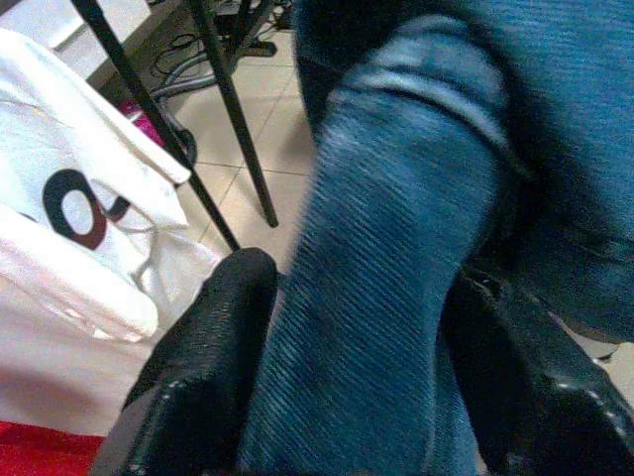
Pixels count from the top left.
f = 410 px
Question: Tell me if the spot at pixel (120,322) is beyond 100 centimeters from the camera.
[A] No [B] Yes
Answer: A

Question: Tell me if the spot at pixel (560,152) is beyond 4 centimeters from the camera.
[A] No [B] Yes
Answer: B

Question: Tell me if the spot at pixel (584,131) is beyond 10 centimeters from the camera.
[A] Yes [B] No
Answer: B

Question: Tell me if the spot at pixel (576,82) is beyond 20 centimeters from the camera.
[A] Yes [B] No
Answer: B

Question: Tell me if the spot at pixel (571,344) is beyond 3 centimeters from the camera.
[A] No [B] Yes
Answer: B

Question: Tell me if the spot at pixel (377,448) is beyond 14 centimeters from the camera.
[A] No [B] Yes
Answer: A

